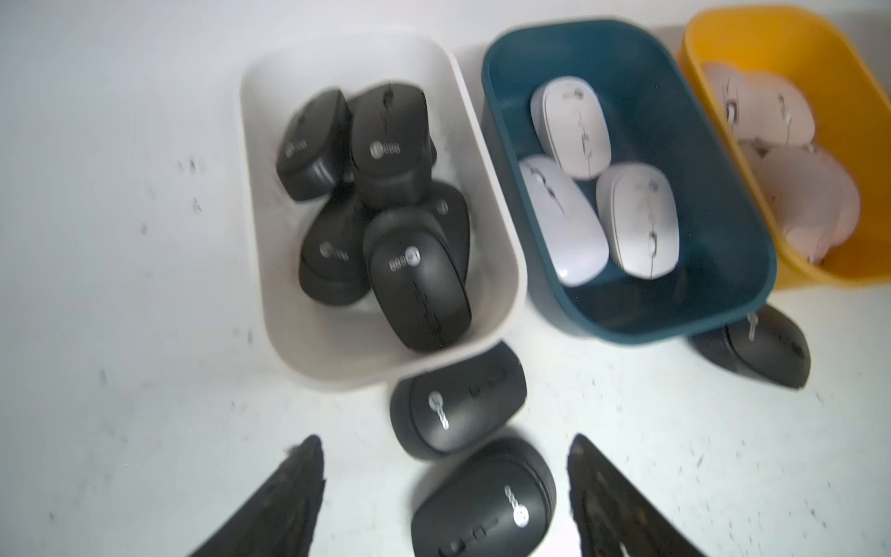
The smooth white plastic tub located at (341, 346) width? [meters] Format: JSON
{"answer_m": 0.161}
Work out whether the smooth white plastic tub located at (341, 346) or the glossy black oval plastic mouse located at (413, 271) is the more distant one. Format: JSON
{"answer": "smooth white plastic tub"}
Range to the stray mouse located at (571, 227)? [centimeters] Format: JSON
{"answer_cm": 25.0}
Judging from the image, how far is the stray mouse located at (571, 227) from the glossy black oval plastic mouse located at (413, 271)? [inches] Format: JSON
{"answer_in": 5.3}
